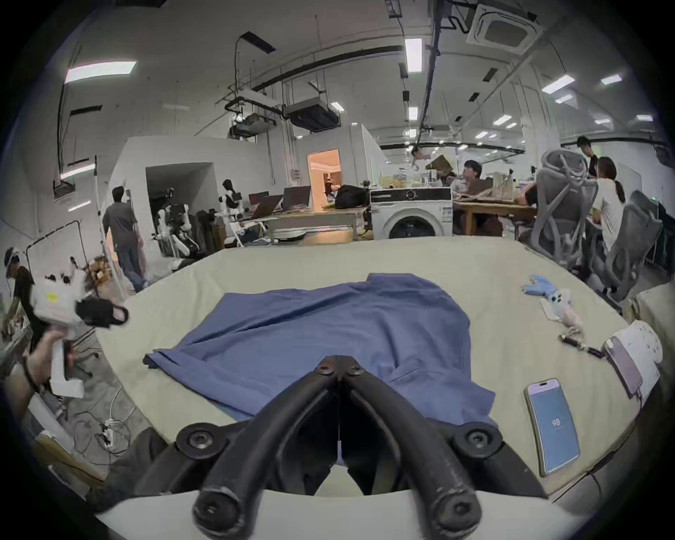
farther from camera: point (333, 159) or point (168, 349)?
Point (333, 159) is more distant.
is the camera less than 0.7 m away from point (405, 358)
Yes.
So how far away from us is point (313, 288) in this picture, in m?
0.596 m, roughly.
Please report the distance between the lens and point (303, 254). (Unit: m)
Estimated at 1.013 m.
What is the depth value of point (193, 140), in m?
About 3.349 m.
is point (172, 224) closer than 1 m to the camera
No.
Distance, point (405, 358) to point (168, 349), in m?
Roughly 0.519 m in a straight line.
